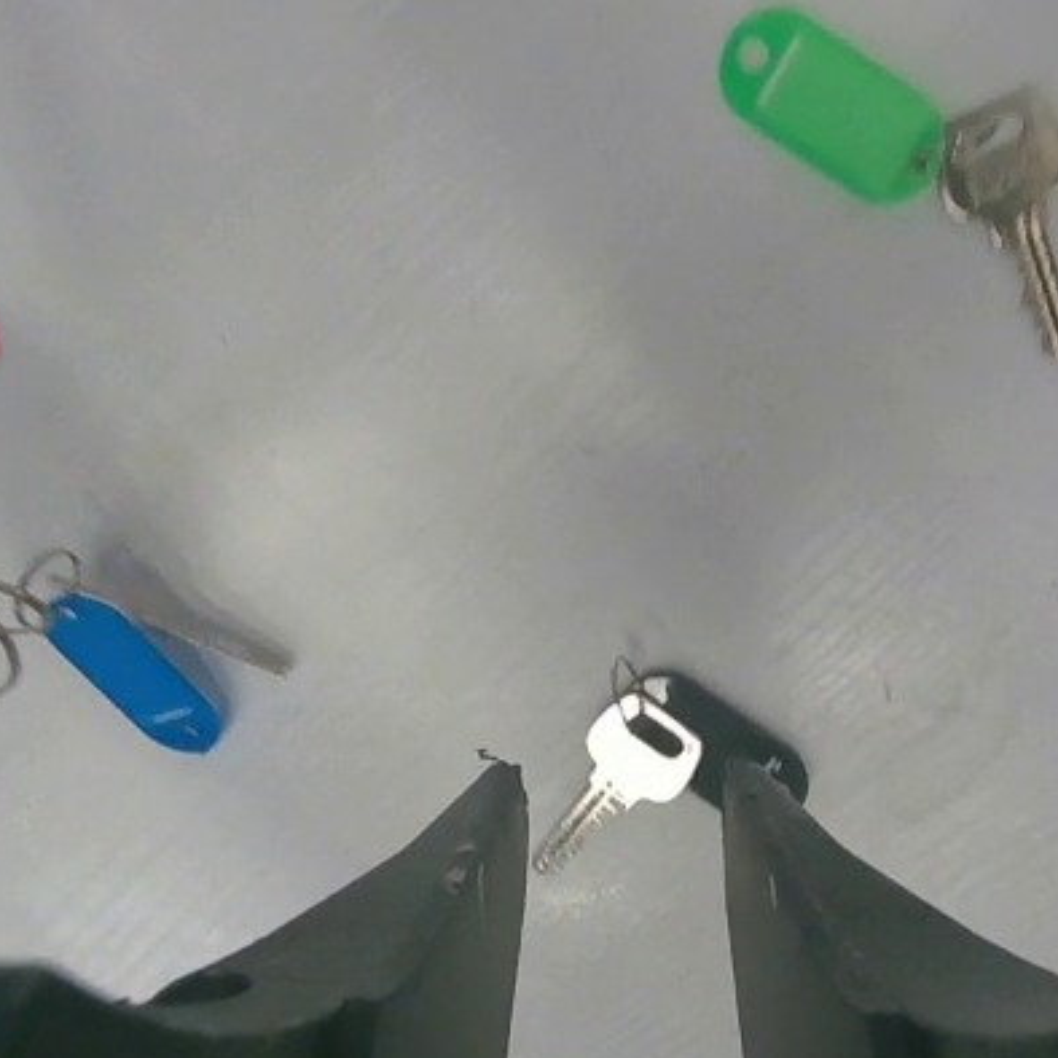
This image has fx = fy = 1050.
**Which of the green-tagged key located at 798,81 and the black-tagged key located at 726,731 is at the greater distance from the camera?
A. the black-tagged key B. the green-tagged key**
A.

**Determine whether the hooked blue key located at 119,656 is narrower than 2 inches.
A. No B. Yes**
B.

**What's the real length of the hooked blue key located at 119,656, longest dimension?
A. 1.8 inches B. 0.9 inches**
A.

**How far is the hooked blue key located at 119,656 from the black-tagged key located at 726,731?
A. 5.4 inches B. 0.9 inches C. 1.6 inches D. 3.0 inches**
A.

